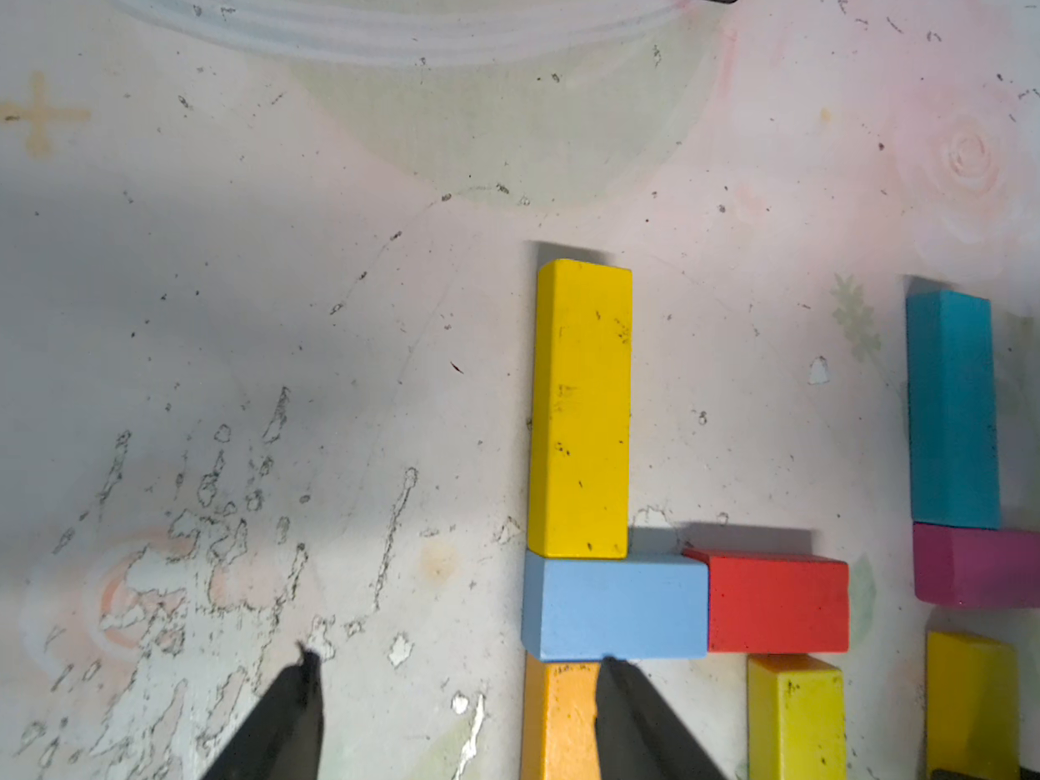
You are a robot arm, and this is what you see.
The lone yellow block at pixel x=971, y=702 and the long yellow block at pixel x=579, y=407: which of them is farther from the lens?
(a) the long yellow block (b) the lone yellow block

(b)

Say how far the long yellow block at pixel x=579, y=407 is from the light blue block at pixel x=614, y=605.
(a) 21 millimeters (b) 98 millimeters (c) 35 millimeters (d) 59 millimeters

(d)

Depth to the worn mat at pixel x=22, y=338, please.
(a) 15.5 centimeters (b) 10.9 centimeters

(a)

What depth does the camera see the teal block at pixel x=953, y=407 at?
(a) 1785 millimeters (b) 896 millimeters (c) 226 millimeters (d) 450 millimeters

(c)

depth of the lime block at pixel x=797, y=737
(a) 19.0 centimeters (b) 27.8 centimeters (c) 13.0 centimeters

(a)

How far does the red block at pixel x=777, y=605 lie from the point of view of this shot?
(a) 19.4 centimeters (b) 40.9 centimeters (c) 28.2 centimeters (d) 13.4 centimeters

(a)

